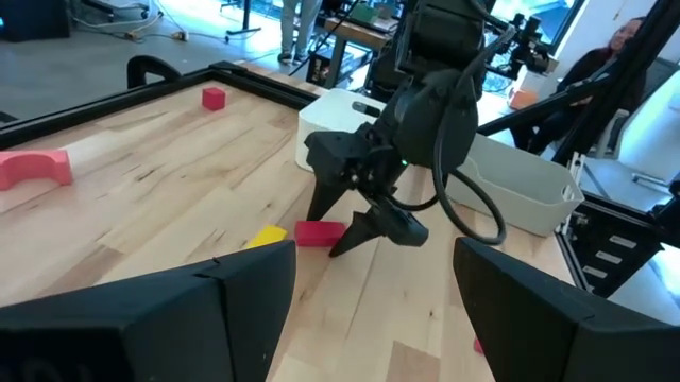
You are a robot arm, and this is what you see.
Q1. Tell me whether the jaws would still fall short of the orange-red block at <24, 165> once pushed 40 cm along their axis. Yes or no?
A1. no

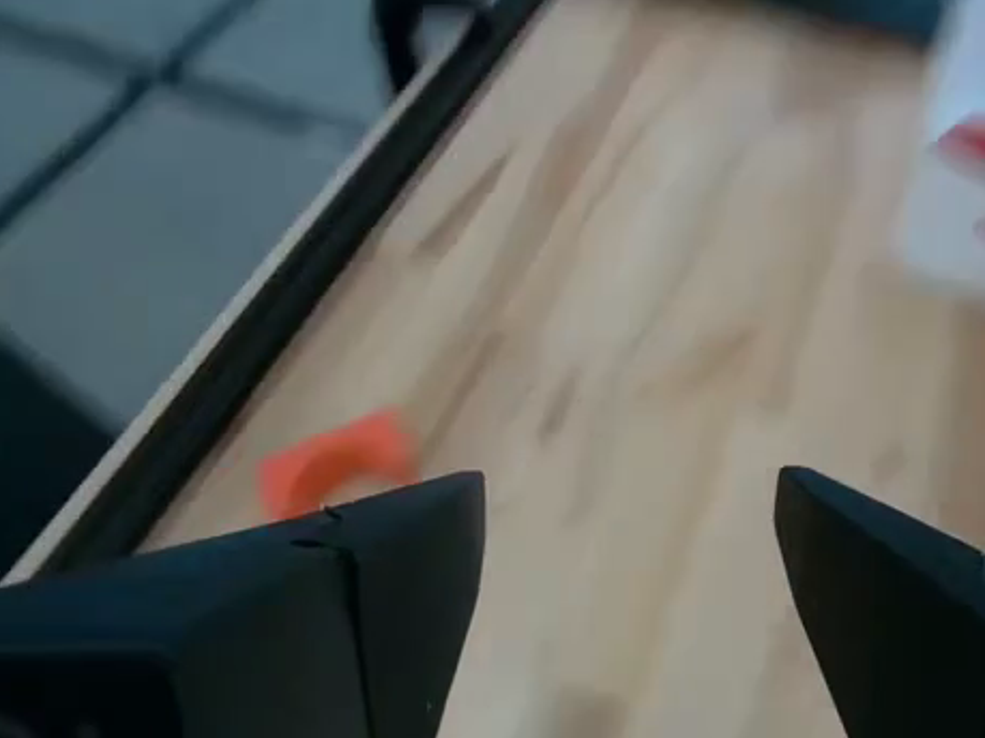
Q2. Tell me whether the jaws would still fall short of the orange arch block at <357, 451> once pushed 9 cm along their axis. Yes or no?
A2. yes

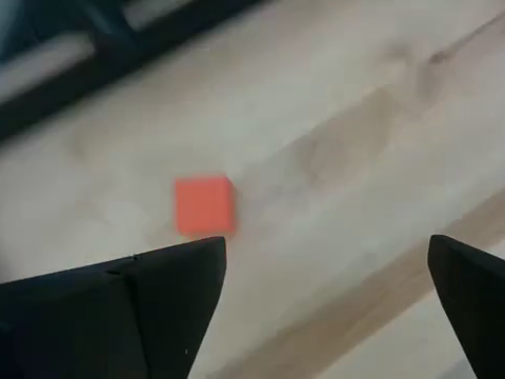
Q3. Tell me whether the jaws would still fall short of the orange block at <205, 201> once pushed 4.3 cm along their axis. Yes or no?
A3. yes

